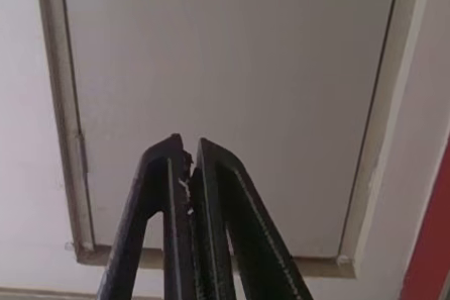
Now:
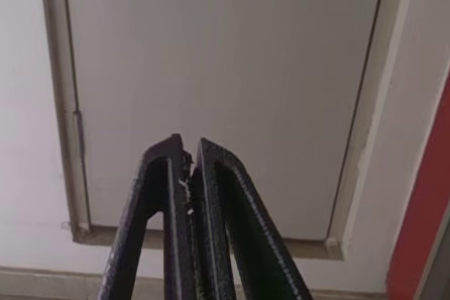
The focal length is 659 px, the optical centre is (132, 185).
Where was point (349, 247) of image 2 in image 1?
[361, 265]
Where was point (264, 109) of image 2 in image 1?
[272, 126]
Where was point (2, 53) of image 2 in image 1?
[0, 72]
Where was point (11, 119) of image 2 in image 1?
[11, 139]
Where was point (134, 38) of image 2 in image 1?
[137, 56]
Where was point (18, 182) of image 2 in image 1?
[20, 203]
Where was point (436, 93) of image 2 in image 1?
out of view
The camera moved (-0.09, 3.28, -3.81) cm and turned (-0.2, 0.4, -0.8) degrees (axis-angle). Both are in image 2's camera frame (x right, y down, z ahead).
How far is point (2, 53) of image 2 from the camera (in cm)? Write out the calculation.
Same point in image 1: (0, 72)
Lens distortion: small
Without the rotation = (0, 72) rotated by (0.2, -0.4, 0.8) degrees = (-3, 68)
Parallax in y = 68 - 53 = 15 px
Pixels from centre = 68 - 185 = -117 px
Depth = (focal length * move down - pixels from centre * move ahead) / parallax = (659 * 3.28 - (-117) * (-3.81)) / 15 = (2161.52 - 445.77) / 15 = 1715.75 / 15 = 114.4 cm
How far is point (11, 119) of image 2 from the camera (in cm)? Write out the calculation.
Same point in image 1: (11, 139)
Lens distortion: small
Without the rotation = (11, 139) rotated by (0.2, -0.4, 0.8) degrees = (7, 135)
Parallax in y = 135 - 119 = 16 px
Pixels from centre = 135 - 185 = -50 px
Depth = (focal length * move down - pixels from centre * move ahead) / parallax = (659 * 3.28 - (-50) * (-3.81)) / 16 = (2161.52 - 190.5) / 16 = 1971.02 / 16 = 123.2 cm
